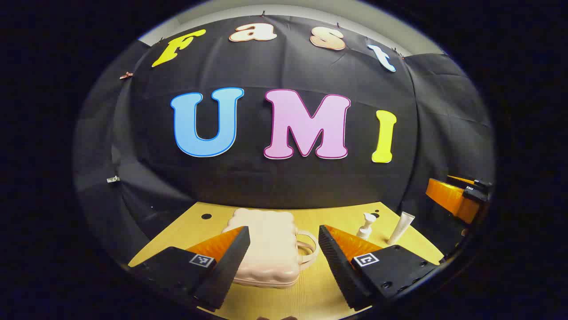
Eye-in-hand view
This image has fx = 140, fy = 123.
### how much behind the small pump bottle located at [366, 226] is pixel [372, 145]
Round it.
28 cm

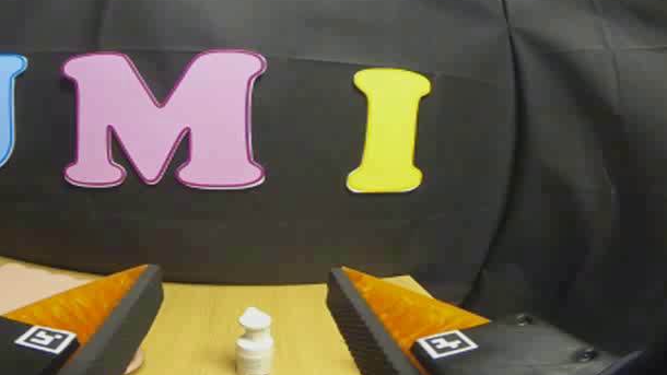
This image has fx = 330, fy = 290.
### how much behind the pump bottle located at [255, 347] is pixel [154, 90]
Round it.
14 cm

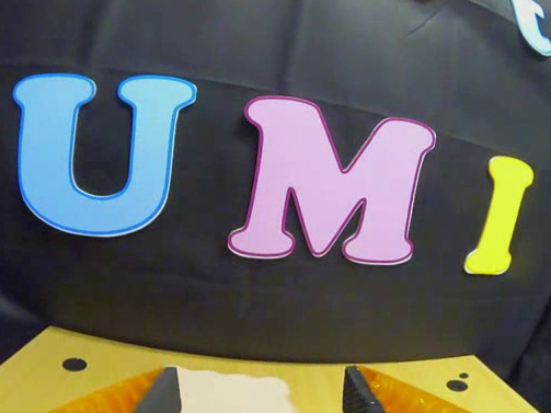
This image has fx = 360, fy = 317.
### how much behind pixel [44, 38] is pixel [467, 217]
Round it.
17 cm

